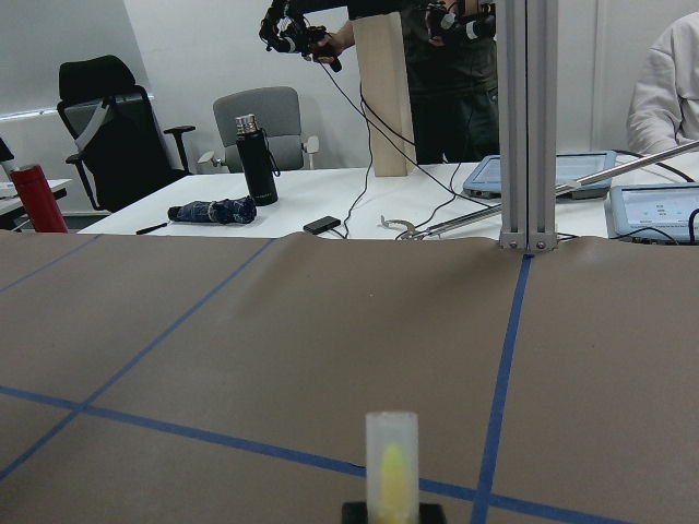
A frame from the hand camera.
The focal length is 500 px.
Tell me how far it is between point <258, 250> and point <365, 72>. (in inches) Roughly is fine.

approx. 26 inches

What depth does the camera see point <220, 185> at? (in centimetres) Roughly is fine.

approx. 157 centimetres

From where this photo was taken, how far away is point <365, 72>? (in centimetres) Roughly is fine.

approx. 125 centimetres

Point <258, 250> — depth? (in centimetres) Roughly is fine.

approx. 80 centimetres

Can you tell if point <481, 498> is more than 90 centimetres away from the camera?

no

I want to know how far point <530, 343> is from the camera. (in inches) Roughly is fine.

approx. 19 inches

